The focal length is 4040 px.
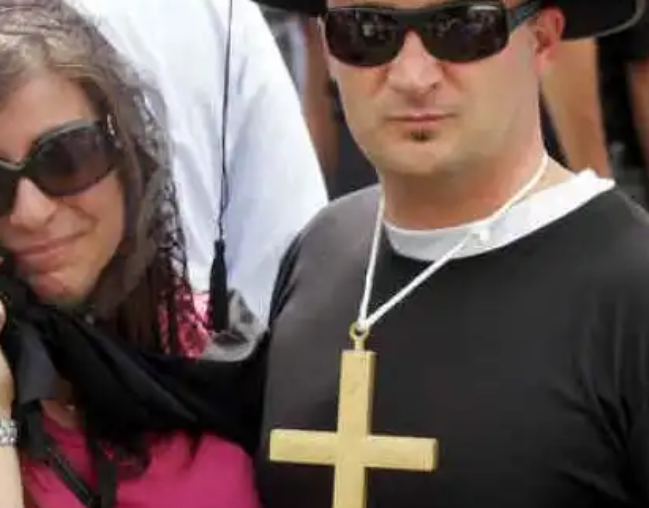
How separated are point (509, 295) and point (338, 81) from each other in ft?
1.02

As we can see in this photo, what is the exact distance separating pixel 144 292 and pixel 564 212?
74cm

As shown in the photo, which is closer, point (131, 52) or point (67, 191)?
point (67, 191)

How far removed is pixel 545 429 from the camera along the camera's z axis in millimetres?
3740

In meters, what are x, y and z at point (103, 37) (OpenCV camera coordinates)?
(-0.25, -0.25, 4.60)

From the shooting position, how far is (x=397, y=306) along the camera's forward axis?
398cm

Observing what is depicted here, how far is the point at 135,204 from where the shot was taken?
14.5 feet

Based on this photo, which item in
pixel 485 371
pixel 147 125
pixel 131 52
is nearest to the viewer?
pixel 485 371

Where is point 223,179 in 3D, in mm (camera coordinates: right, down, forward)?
(-124, -92, 4965)

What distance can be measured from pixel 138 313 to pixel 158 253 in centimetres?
11

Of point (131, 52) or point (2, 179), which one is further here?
point (131, 52)

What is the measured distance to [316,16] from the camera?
431 centimetres

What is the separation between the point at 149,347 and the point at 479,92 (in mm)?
778

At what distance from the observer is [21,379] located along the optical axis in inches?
160

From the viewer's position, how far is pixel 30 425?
413cm

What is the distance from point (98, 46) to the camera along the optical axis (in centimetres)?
448

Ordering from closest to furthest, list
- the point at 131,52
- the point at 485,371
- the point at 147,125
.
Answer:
the point at 485,371, the point at 147,125, the point at 131,52

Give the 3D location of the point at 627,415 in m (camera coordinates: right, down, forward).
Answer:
(0.28, 0.15, 3.72)

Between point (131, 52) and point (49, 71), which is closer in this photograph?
point (49, 71)

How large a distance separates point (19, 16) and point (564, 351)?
91 cm

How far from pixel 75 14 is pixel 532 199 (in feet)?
2.59

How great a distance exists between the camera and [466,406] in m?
3.81

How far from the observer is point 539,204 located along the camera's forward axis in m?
3.92
